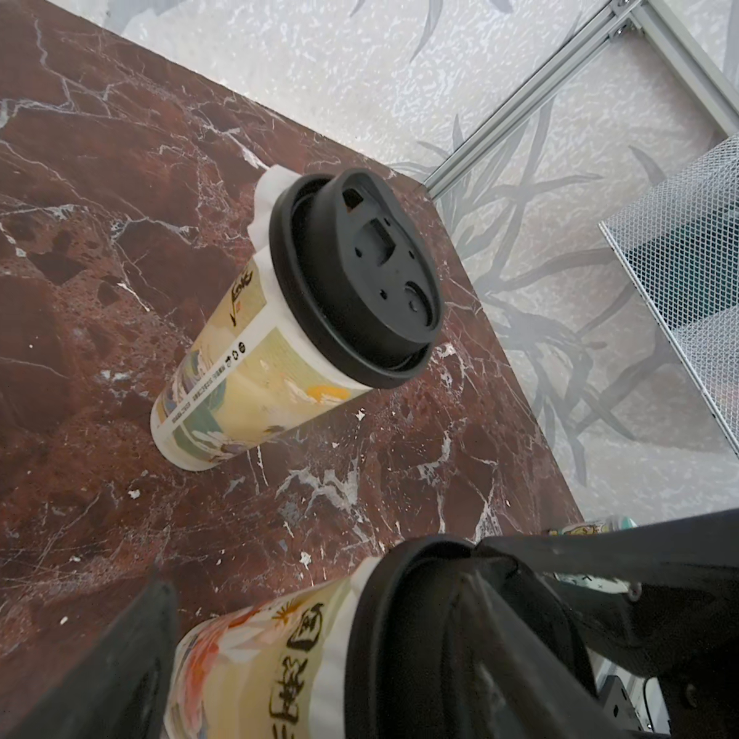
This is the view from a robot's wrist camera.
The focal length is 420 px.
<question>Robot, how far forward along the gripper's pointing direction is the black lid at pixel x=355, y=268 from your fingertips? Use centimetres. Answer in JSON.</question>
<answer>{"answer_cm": 8.2}</answer>
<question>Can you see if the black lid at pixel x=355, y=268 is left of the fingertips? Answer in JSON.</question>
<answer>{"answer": false}</answer>
